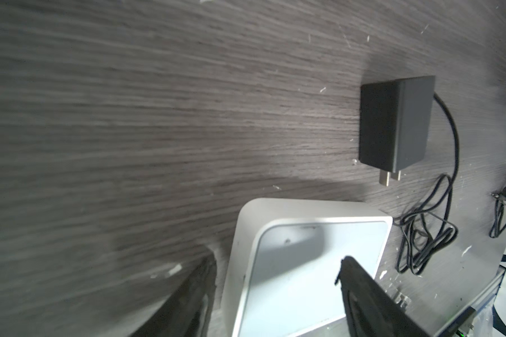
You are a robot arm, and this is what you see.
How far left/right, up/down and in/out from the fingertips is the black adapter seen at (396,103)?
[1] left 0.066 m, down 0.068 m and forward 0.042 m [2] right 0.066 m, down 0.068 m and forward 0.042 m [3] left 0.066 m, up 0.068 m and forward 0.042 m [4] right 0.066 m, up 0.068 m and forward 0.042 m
[4] right 0.066 m, up 0.068 m and forward 0.042 m
